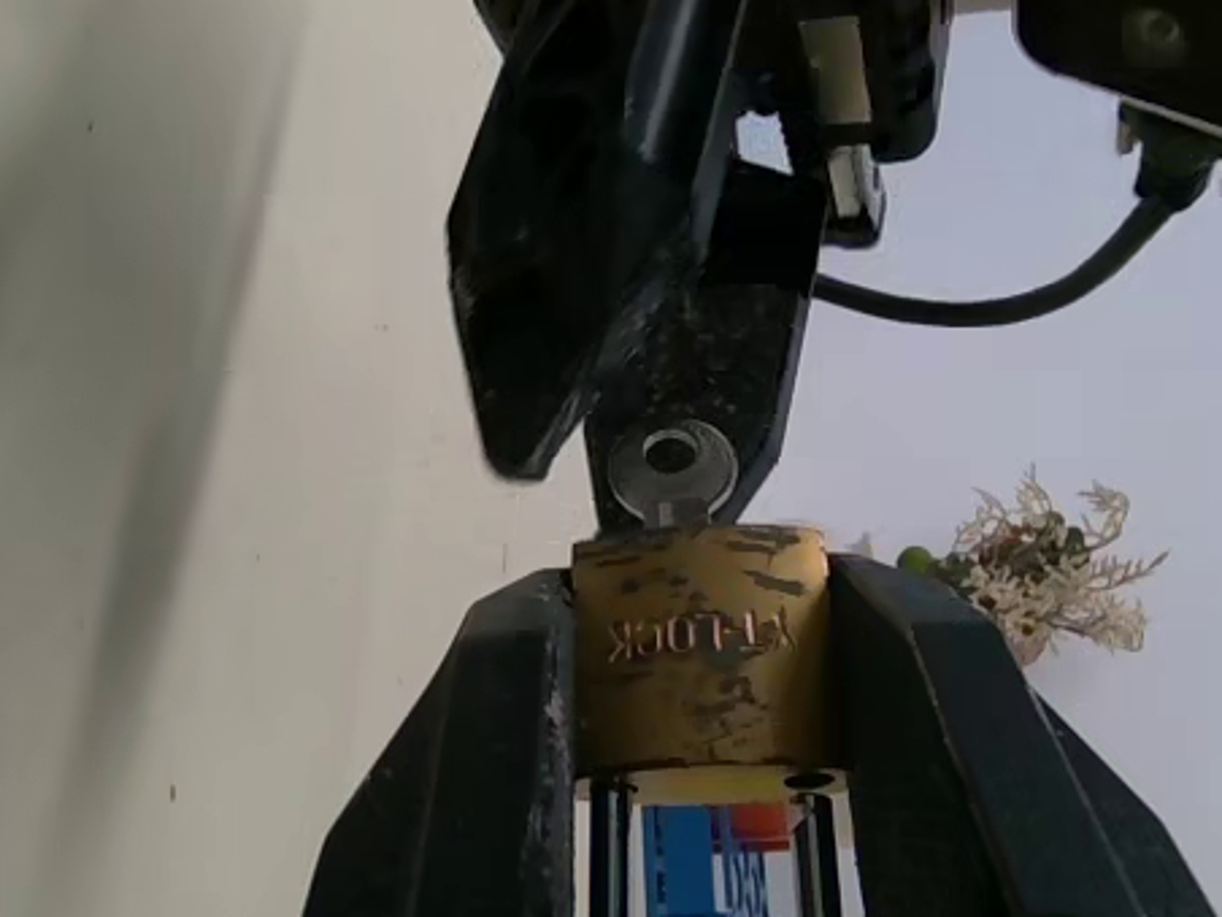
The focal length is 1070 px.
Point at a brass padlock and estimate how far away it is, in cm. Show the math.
Pixel: (701, 620)
Edges: (699, 528), (711, 801)
Span in pixels = √((711 − 699)² + (801 − 528)²) = 273 px
Actual span ≈ 2.4 cm
Depth = focal length × actual span ÷ span in pixels = 1070 × 2.4 ÷ 273 = 9.4 cm
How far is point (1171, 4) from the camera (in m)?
0.13
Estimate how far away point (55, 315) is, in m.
0.17
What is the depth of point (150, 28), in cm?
21.0
